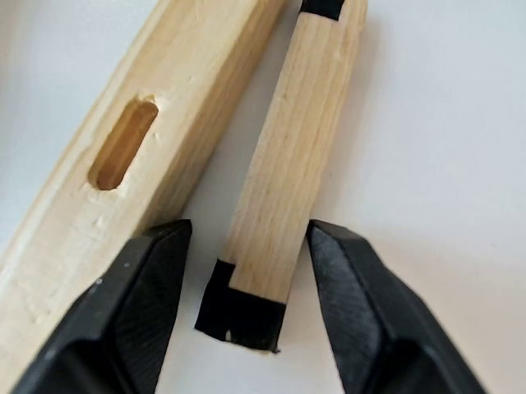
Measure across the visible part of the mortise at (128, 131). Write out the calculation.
True size ≈ 3.5 cm
Opposite edges: (98, 189), (145, 100)
Apparent size = sqrt((145 - 98)^2 + (189 - 100)^2) = 101 px
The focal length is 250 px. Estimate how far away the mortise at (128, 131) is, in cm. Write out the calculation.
Distance from the camera = focal length * true size / apparent size = 250 * 3.5 / 101 = 8.7 cm
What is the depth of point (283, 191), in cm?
9.0
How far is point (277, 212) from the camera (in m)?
0.09
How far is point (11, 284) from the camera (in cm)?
7.8
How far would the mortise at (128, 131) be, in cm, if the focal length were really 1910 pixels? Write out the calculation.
Distance from the camera = focal length * true size / apparent size = 1910 * 3.5 / 101 = 66.2 cm
